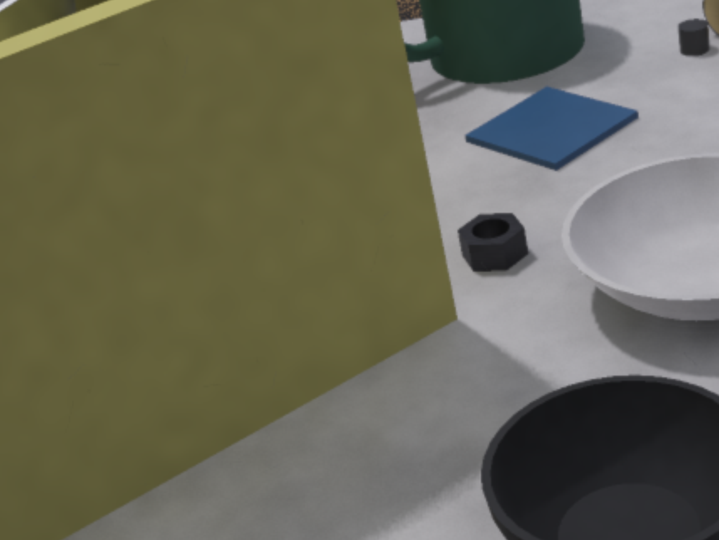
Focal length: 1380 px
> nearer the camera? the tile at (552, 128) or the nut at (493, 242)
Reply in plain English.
That would be the nut.
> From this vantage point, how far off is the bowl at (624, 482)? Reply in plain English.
It's 45.2 cm away.
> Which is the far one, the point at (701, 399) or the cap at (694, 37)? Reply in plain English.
Farther: the cap at (694, 37)
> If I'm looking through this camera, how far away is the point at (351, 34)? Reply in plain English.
I'd say 48.5 cm.
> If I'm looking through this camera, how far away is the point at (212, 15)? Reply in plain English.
Approximately 45.4 cm.
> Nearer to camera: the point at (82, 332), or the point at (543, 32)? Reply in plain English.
Pretty sure it's the point at (82, 332).
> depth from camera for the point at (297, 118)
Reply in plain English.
Depth: 48.5 cm.
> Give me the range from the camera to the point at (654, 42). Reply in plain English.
Somewhere near 75.2 cm.
